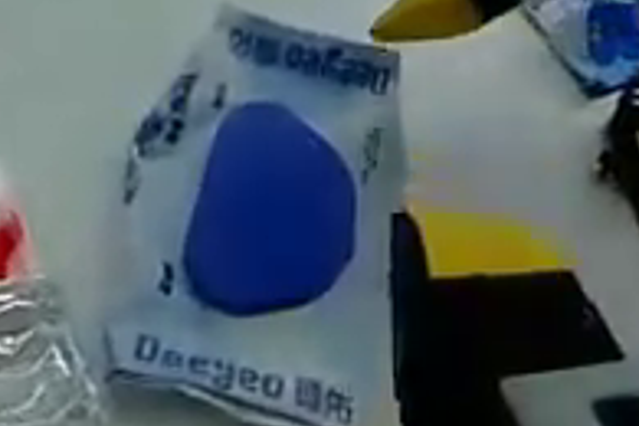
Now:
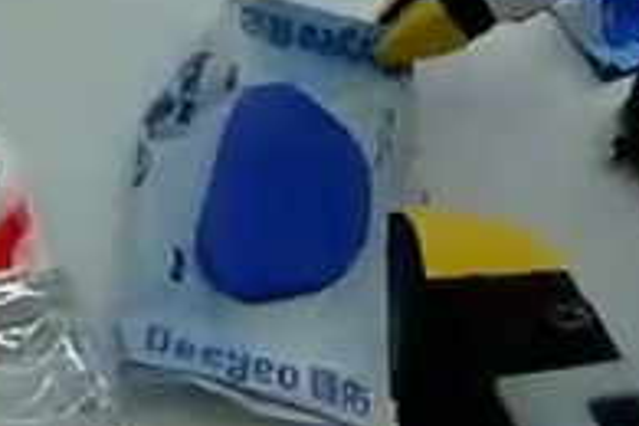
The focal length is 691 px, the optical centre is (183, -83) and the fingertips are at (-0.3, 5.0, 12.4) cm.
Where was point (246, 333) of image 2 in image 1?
[232, 344]
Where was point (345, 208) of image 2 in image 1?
[332, 223]
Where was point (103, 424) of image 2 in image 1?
out of view
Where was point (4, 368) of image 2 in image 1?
out of view
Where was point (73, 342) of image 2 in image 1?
[62, 350]
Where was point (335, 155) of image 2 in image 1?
[322, 172]
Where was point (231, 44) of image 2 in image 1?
[219, 64]
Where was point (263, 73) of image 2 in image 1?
[251, 92]
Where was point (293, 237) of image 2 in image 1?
[279, 252]
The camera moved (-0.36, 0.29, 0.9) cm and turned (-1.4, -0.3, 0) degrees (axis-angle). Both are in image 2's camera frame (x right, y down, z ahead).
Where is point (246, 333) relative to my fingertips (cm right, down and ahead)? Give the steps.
Same point in image 1: (232, 344)
Lens distortion: too large to triangulate
Estimated depth ~ 22.1 cm
Right of the camera ~ 2.3 cm
Down from the camera ~ 15.4 cm
Offset = (right, down, depth) - fingertips = (2.3, 15.4, 22.1) - (-0.3, 5.0, 12.4) = (2.6, 10.4, 9.7) cm
If I closed now, would that point be between the fingertips? no
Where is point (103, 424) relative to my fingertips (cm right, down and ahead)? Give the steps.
Same point in image 1: out of view, so can't triangulate
Estimated depth ~ 17.1 cm
Right of the camera ~ -2.5 cm
Down from the camera ~ 15.7 cm
Offset = (right, down, depth) - fingertips = (-2.5, 15.7, 17.1) - (-0.3, 5.0, 12.4) = (-2.2, 10.7, 4.7) cm
If I closed now, would that point be between the fingertips? no
